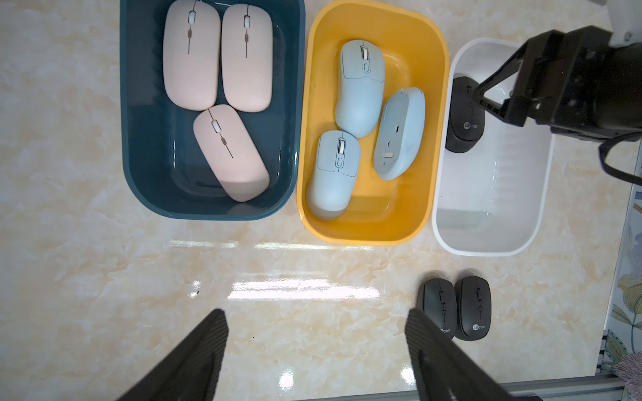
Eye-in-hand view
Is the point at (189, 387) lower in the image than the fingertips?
Yes.

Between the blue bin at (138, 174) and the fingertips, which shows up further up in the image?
The blue bin at (138, 174).

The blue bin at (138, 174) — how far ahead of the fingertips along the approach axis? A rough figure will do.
Approx. 15 cm.

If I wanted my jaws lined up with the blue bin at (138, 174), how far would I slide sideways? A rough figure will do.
18 cm to the left.

